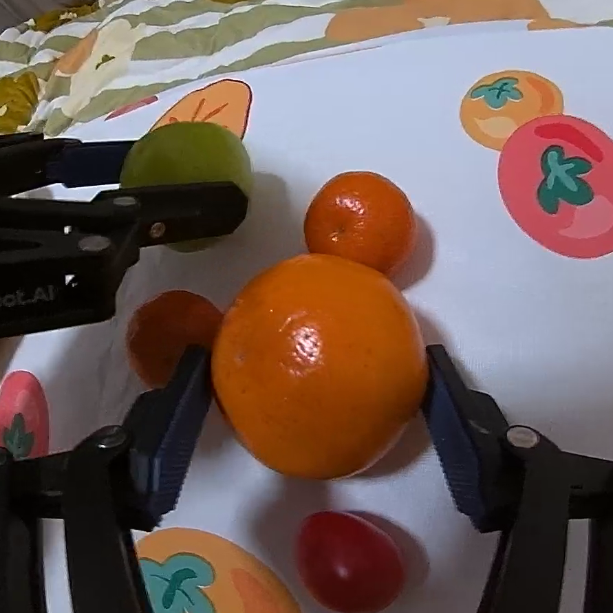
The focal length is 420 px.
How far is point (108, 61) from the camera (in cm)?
77.5
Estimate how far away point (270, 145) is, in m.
0.201
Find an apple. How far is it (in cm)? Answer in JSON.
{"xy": [187, 162], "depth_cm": 14.1}
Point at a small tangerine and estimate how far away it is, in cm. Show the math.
Location: (360, 221)
Opposite edges: (310, 202), (417, 237)
Span in pixels = sqrt((417 - 310)^2 + (237 - 202)^2) = 113 px
True span ≈ 3.6 cm
Depth = focal length * true span / span in pixels = 420 * 3.6 / 113 = 13.4 cm
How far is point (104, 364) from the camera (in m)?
0.180
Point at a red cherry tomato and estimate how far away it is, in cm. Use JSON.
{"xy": [350, 561], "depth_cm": 8.6}
